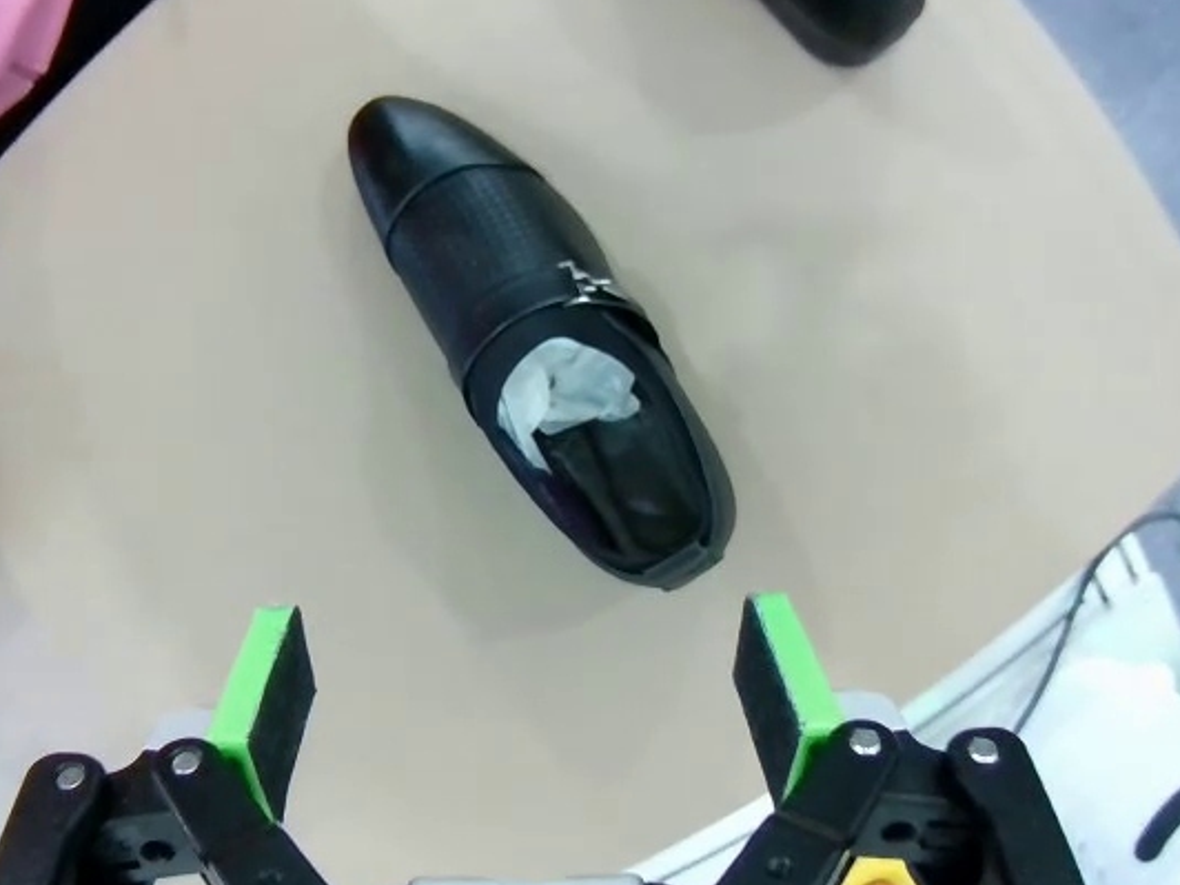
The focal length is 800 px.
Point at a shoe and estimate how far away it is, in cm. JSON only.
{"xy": [504, 271], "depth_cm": 33.1}
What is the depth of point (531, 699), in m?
0.404
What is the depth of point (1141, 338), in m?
0.343
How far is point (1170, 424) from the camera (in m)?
0.339
